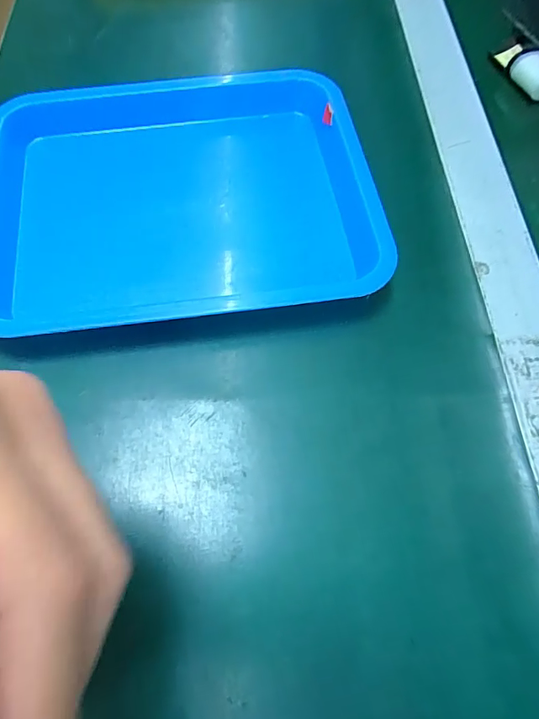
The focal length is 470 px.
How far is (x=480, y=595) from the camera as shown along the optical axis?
0.266 metres

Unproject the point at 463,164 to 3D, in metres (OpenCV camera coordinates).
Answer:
(0.158, -0.161, 0.397)

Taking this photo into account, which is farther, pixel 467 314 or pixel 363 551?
pixel 467 314

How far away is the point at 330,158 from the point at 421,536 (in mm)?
324

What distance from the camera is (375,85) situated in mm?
450

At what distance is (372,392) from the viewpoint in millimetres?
310

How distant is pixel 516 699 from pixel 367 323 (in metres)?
0.211

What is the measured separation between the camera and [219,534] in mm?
266

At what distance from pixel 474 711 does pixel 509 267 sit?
10.62 inches

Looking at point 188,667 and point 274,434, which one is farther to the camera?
point 274,434

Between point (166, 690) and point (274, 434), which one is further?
point (274, 434)

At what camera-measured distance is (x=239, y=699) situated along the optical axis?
0.238 m

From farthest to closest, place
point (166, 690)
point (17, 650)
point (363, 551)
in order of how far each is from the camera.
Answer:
point (363, 551)
point (166, 690)
point (17, 650)

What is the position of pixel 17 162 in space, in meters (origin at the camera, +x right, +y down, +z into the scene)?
(-0.223, -0.174, 0.393)

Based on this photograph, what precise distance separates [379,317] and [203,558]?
190 millimetres

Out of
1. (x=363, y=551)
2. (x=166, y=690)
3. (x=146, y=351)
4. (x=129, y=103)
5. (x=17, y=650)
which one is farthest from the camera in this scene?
(x=129, y=103)

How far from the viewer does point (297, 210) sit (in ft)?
1.556

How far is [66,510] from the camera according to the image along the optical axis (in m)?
0.100

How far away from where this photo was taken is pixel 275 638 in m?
0.250

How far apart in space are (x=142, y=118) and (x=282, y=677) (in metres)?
0.403

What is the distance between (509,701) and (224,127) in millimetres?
430

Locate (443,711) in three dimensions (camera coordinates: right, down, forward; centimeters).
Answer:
(8.1, 16.6, 24.1)

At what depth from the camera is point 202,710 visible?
0.769ft
